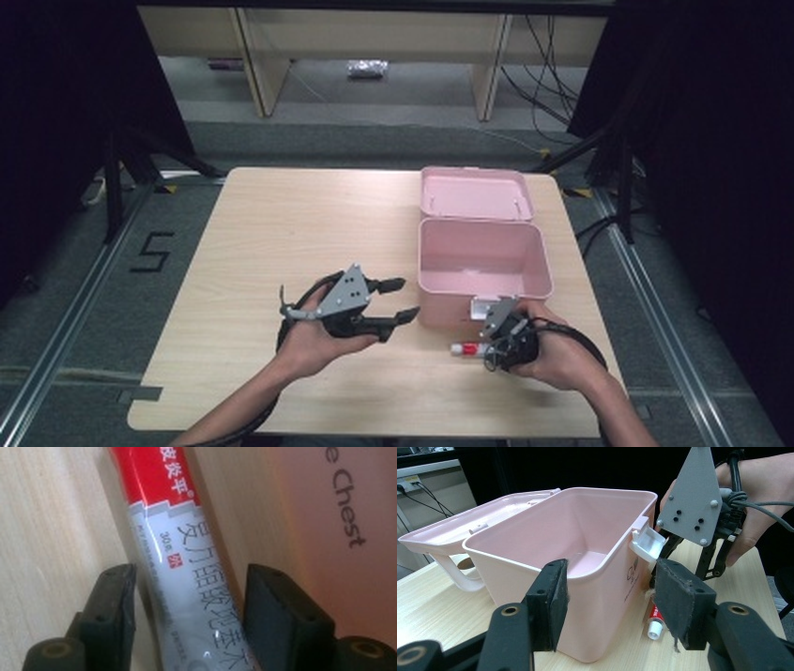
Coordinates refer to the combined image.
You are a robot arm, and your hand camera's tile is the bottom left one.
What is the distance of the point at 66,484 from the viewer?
110 mm

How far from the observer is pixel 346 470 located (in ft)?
0.293

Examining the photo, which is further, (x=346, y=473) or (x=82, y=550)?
(x=82, y=550)

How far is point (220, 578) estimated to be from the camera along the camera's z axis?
10.3cm

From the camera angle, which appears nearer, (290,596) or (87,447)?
(290,596)

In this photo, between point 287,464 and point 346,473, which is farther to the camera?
point 287,464

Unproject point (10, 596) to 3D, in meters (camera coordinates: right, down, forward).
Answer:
(-0.060, 0.012, 0.104)

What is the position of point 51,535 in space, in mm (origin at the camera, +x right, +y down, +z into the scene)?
(-48, -8, 108)

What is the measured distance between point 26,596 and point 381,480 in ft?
0.334

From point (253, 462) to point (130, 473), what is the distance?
0.164 feet

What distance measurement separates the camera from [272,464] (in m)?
0.125

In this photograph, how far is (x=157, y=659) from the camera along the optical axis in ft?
0.381

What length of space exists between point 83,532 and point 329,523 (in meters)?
0.074

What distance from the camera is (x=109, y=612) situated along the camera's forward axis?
7.0cm

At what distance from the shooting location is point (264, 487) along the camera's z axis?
128 mm

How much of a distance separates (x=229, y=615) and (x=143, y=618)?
1.20 inches

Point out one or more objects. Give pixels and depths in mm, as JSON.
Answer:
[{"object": "tube", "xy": [171, 521], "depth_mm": 99}]

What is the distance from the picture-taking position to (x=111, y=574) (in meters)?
0.090
